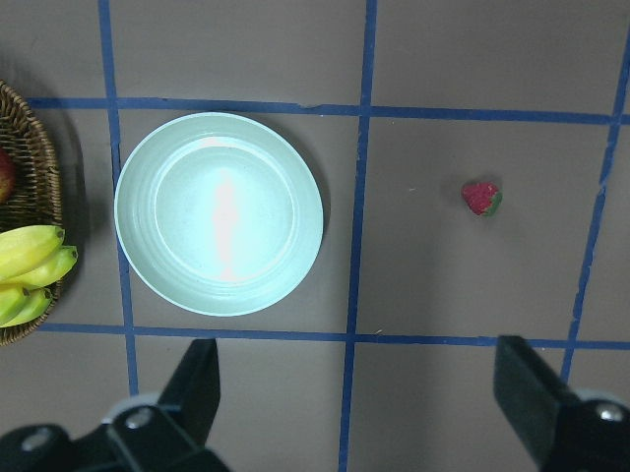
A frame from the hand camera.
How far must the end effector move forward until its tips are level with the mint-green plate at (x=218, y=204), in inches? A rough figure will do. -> 12in.
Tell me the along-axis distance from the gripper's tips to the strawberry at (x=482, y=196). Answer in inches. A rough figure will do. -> 11in.
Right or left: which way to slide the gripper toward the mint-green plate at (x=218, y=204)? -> Left.
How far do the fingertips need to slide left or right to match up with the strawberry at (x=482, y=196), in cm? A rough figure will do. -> Right by 13cm.
